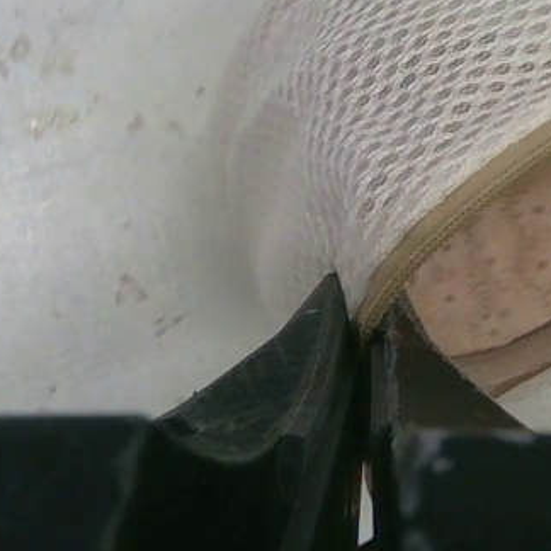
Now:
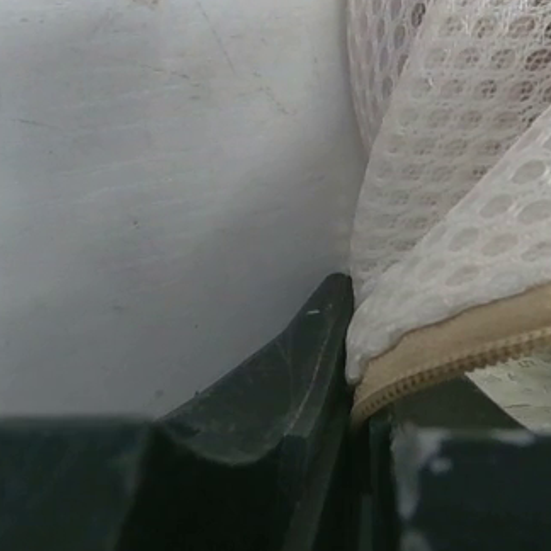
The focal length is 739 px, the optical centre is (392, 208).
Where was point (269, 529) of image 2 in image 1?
on the gripper
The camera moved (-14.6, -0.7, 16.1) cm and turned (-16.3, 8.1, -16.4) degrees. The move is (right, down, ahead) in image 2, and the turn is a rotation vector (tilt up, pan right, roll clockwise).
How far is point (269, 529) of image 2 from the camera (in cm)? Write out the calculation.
In image 1: it moves with the camera, so can't triangulate
Depth by eye ≈ 5.3 cm
